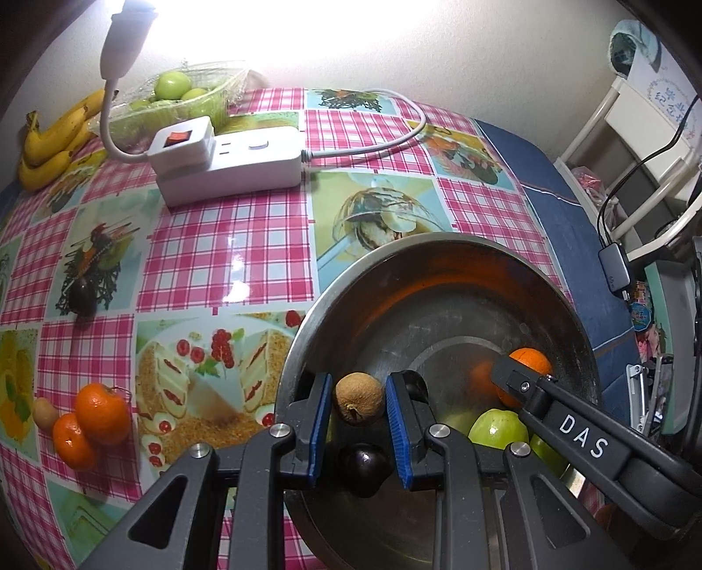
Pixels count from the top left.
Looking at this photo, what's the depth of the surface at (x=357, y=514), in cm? roughly 11.1 centimetres
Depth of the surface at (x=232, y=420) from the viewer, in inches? roughly 4.9 inches
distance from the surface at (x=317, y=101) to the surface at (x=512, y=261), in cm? roughly 28.1 centimetres
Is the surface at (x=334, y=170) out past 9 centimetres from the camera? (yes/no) yes
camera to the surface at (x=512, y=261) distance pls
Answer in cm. roughly 16.4 centimetres
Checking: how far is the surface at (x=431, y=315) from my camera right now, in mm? roughly 168 millimetres
